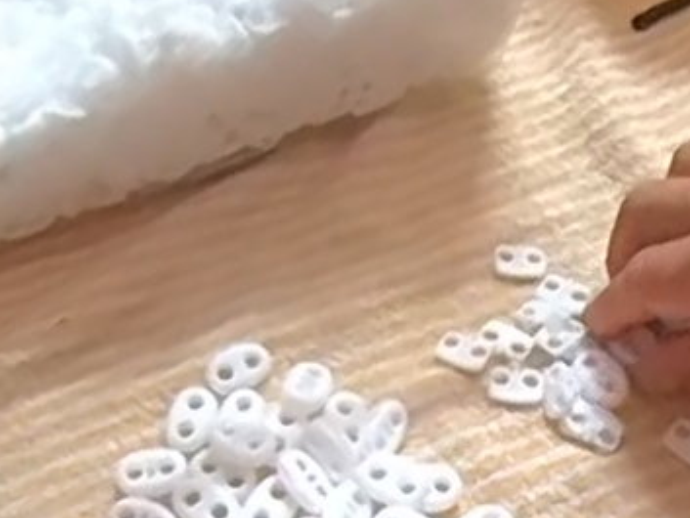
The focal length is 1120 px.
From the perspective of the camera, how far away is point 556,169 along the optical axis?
43.7 cm

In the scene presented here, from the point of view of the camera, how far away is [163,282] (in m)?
0.399

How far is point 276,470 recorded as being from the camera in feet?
1.181

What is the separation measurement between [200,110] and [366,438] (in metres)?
0.126

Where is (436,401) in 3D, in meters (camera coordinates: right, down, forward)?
(0.031, 0.047, 0.375)

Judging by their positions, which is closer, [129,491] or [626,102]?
[129,491]

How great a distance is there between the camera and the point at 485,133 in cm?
44.3

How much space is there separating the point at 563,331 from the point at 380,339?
0.207 feet

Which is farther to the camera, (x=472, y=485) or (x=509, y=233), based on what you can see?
(x=509, y=233)

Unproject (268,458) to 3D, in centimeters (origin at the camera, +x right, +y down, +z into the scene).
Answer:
(-2.4, 6.3, 35.6)

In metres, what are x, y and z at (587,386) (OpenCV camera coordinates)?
(0.080, 0.042, 0.375)

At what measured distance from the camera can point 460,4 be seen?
1.332ft

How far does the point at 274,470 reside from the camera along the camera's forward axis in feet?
1.183

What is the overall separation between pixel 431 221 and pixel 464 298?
36 millimetres

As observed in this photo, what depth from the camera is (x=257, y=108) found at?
15.73 inches

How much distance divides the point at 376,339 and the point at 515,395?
2.03 inches

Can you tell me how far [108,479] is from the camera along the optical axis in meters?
0.361

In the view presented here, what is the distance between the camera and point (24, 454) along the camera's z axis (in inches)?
14.56

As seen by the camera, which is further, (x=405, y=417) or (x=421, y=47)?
(x=421, y=47)

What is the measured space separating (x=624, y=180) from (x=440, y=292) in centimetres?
8.8

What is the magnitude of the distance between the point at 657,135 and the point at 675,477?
14.4 centimetres
